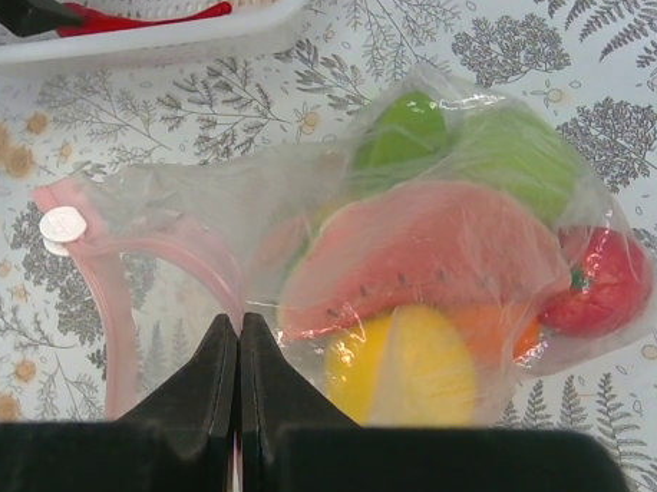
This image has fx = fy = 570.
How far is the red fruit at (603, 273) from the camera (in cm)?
30.6
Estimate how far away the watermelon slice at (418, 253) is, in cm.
29.9
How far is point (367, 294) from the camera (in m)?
0.276
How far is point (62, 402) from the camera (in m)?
0.461
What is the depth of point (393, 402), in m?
0.270
